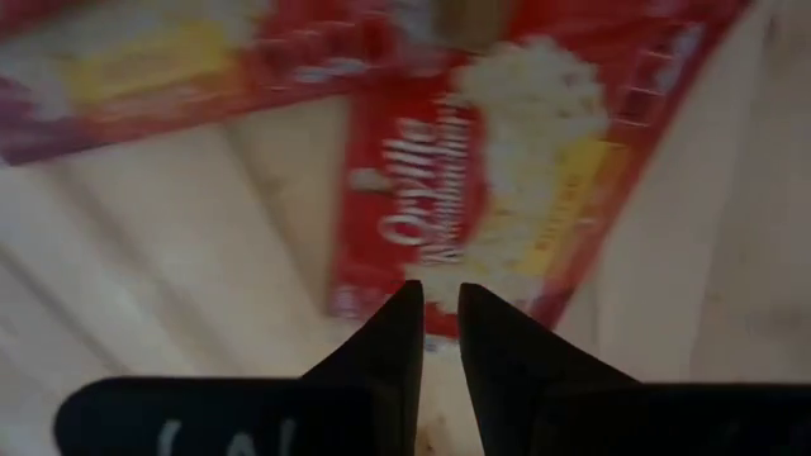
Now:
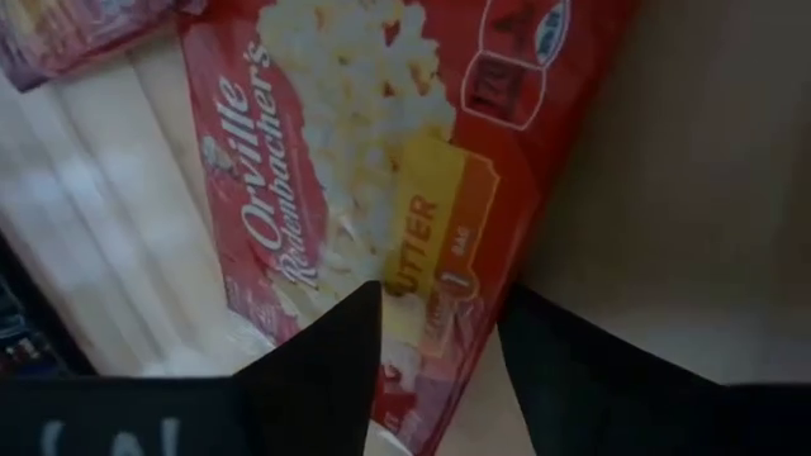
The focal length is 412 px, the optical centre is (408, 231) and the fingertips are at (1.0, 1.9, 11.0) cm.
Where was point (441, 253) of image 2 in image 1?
[581, 206]
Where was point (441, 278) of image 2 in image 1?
[576, 222]
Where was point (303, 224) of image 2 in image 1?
[463, 216]
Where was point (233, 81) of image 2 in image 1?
[421, 125]
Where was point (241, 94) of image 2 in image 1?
[431, 129]
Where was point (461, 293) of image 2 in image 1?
[588, 228]
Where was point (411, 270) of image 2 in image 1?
[554, 224]
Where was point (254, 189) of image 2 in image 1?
[413, 200]
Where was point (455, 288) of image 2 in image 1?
[584, 226]
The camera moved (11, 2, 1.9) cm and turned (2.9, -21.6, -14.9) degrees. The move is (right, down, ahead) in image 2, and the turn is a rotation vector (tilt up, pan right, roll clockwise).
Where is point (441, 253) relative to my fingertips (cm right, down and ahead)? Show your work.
Match in image 1: (581, 206)
Lens distortion: small
Corrected for the turn = (581, 206) rotated by (-2.9, 21.6, 14.9) degrees = (807, 305)
Shift in x = 807 - 441 = 366 px
Pixels from centre = 807 - 408 = 399 px
Depth = (focal length * move right - pixels from centre * move ahead) / shift = (412 * 11 - 399 * 1.9) / 366 = (4532 - 758.1) / 366 = 3773.9 / 366 = 10.3 cm
Right of the camera = (x - centre x) * depth / focal length = (441 - 408) * 10.3 / 412 = 0.8 cm
Down from the camera = (y - centre y) * depth / focal length = (253 - 231) * 10.3 / 412 = 0.6 cm
Offset = (right, down, depth) - fingertips = (0.8, 0.6, 10.3) - (1.0, 1.9, 11.0) = (-0.2, -1.3, -0.7) cm
Between the fingers? maybe
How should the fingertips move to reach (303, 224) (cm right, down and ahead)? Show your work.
Match in image 1: (463, 216)
Lens distortion: small
Corrected for the turn = (463, 216) rotated by (-2.9, 21.6, 14.9) degrees = (636, 275)
Shift in x = 636 - 303 = 333 px
Pixels from centre = 636 - 408 = 228 px
Depth = (focal length * move right - pixels from centre * move ahead) / shift = (412 * 11 - 228 * 1.9) / 333 = (4532 - 433.2) / 333 = 4098.8 / 333 = 12.3 cm
Right of the camera = (x - centre x) * depth / focal length = (303 - 408) * 12.3 / 412 = -3.1 cm
Down from the camera = (y - centre y) * depth / focal length = (224 - 231) * 12.3 / 412 = -0.2 cm
Offset = (right, down, depth) - fingertips = (-3.1, -0.2, 12.3) - (1.0, 1.9, 11.0) = (-4.1, -2.1, 1.3) cm
Between the fingers? no
